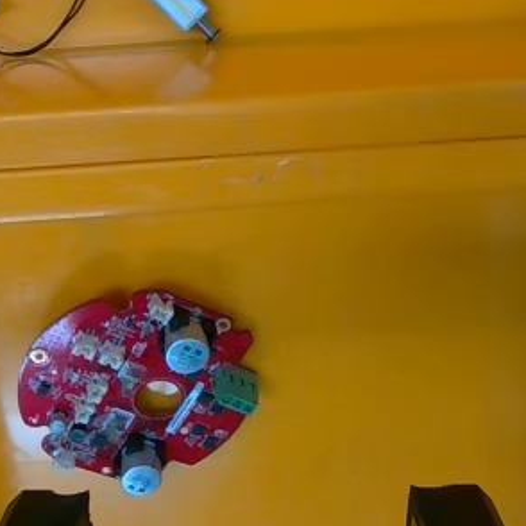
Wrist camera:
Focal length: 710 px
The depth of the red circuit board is 0.269 m.
